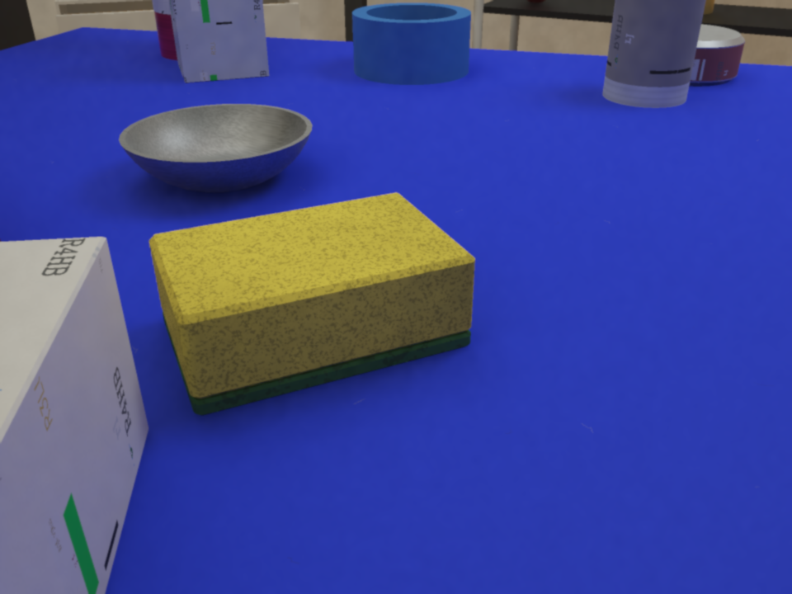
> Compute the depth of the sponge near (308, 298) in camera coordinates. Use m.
Approximately 0.232 metres
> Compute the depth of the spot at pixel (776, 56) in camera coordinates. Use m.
Approximately 3.269 metres
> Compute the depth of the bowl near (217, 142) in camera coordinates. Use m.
Approximately 0.446 metres
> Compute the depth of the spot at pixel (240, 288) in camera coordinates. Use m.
Approximately 0.233 metres
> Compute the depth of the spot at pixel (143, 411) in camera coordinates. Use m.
Approximately 0.225 metres
